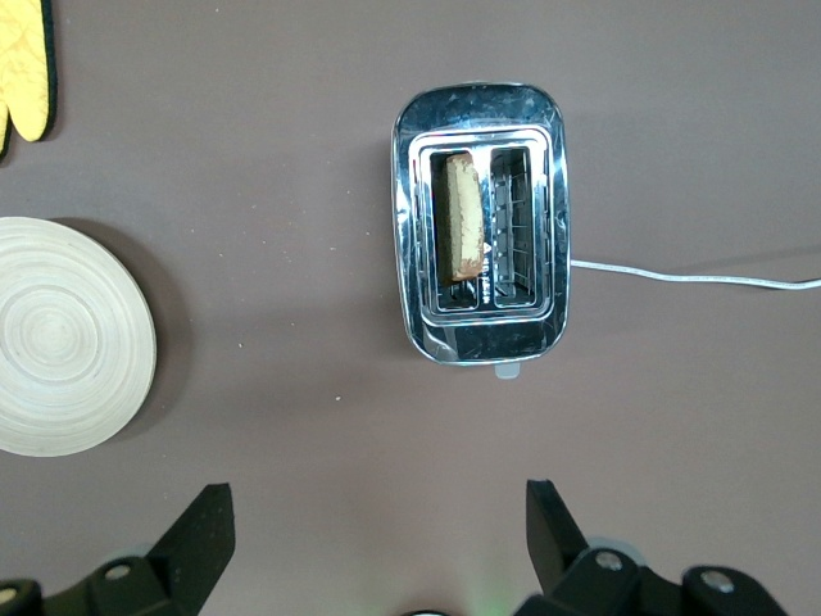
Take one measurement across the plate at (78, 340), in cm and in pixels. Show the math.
True size: about 28.7 cm
Edge pixels: (78, 232), (78, 451)
Size in pixels = 451 - 232 = 219 px
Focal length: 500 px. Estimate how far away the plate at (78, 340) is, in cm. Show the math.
Distance = focal length * true size / size in pixels = 500 * 28.7 / 219 = 65.5 cm
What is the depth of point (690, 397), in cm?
64.6
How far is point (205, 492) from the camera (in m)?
0.149
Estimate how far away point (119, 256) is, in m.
0.626
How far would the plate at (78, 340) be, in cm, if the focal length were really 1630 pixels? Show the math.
Distance = focal length * true size / size in pixels = 1630 * 28.7 / 219 = 213.6 cm
